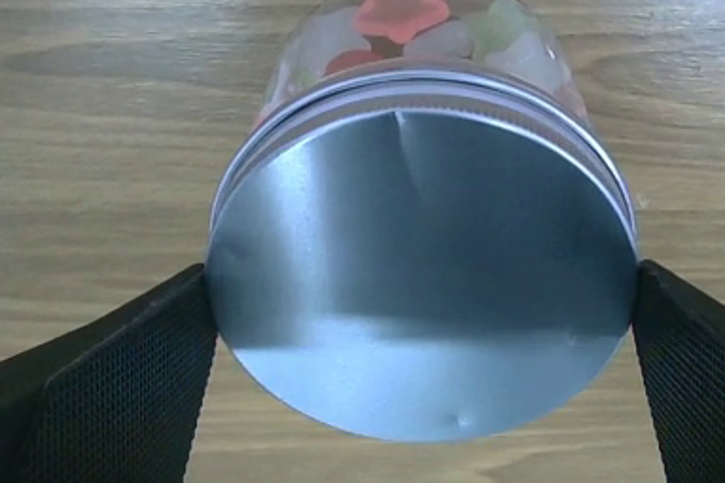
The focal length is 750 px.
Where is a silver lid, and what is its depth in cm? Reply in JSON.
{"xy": [423, 247], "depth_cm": 13.2}
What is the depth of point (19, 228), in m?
0.210
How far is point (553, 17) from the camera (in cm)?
18.4
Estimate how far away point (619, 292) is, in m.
0.139
